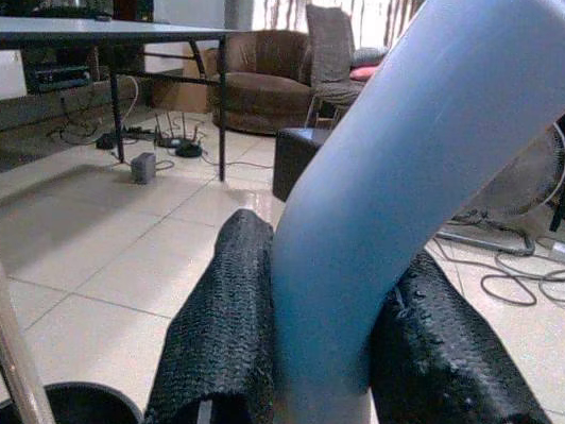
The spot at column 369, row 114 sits 6.9 centimeters from the camera.
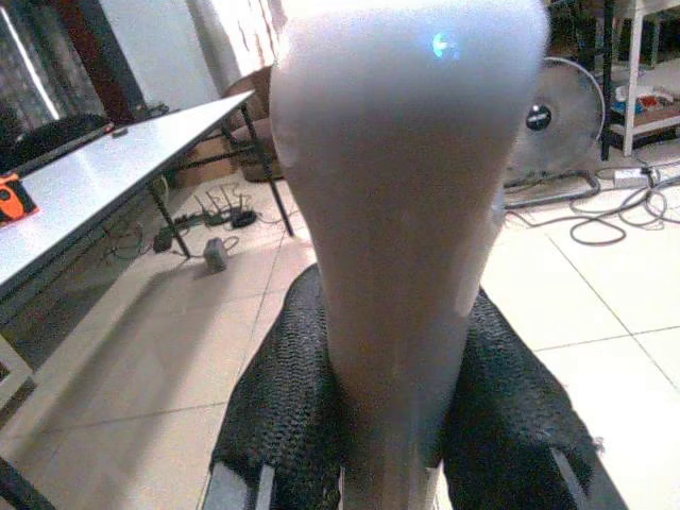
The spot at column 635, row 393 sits 85.6 centimeters from the camera.
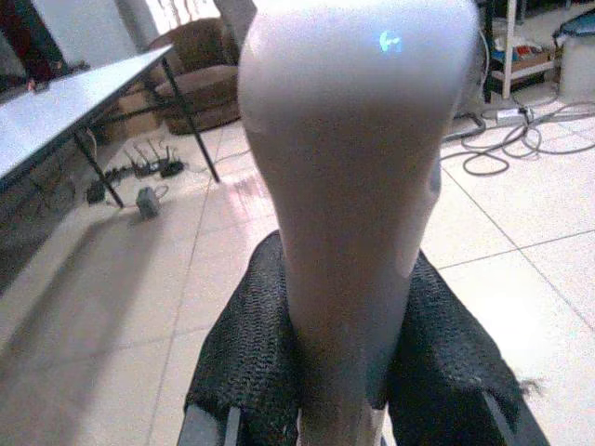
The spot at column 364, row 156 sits 6.4 centimeters from the camera.
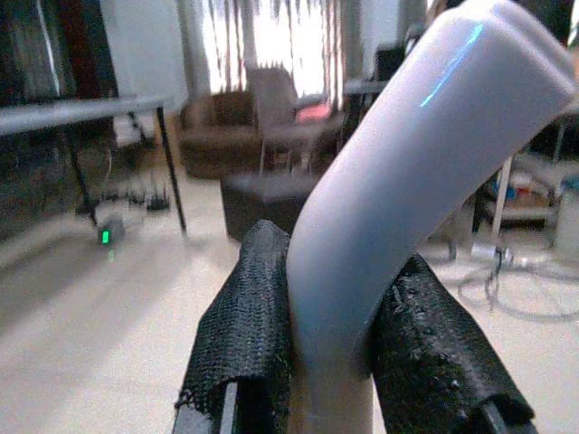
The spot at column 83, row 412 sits 84.0 centimeters from the camera.
